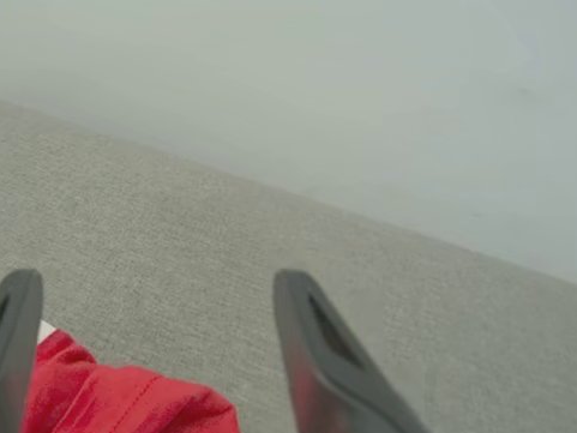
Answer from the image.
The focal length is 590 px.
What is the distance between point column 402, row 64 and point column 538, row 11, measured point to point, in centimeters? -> 11.2cm.
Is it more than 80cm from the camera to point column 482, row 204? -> No.
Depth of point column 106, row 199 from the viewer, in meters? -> 0.370m.
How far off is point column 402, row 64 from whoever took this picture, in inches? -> 23.2in.
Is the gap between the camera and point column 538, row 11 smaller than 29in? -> Yes.
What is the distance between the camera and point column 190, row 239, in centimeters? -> 36.0cm.
